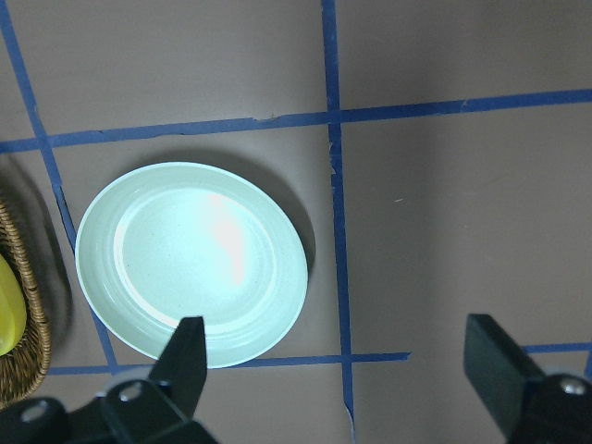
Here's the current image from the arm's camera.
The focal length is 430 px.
gripper lateral delta to the plate at (179, 240): left: 0.123m
the plate at (179, 240) axial distance ahead of gripper: 0.213m
